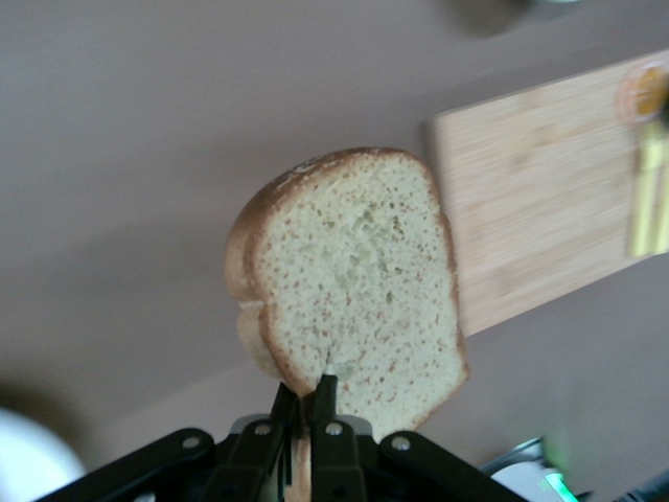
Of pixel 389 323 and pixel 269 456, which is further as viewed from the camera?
pixel 389 323

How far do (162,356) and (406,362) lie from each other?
10.02 inches

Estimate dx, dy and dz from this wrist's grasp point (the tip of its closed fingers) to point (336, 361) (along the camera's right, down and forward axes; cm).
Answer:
(1.0, -1.8, -0.9)

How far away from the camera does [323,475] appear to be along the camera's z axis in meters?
0.092

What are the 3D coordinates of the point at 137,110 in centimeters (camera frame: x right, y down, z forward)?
(-14.0, -10.0, 28.2)

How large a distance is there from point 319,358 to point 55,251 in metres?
0.251

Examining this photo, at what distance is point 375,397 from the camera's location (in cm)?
16.7

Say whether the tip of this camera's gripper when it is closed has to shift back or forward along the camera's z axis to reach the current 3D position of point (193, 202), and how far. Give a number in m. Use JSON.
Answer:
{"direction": "forward", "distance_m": 0.151}

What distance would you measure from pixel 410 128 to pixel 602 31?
216mm

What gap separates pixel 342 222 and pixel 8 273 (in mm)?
278

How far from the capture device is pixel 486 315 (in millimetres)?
439

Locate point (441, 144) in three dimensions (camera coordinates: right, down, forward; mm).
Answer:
(91, -94, 353)

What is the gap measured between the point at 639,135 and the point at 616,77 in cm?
7.3

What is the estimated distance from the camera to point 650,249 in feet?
1.588

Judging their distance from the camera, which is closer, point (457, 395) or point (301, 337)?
point (301, 337)

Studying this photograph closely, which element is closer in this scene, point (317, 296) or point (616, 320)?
point (317, 296)

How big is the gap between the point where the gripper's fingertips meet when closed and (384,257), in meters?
0.065

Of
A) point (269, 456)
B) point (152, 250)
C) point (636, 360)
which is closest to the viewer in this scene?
point (269, 456)

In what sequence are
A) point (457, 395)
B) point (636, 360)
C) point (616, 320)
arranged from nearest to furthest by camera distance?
1. point (457, 395)
2. point (616, 320)
3. point (636, 360)

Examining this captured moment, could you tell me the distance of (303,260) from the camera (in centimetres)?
14.4

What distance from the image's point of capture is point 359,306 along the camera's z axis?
0.521 ft

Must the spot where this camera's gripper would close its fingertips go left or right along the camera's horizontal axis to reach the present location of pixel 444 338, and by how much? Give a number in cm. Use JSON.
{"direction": "right", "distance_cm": 6.1}

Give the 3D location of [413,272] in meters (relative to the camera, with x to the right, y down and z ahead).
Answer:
(0.033, 0.008, 0.174)

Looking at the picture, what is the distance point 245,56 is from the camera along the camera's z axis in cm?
29.3

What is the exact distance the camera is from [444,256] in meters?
0.184

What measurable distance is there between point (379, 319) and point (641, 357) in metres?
0.614

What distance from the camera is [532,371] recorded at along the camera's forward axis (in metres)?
0.517
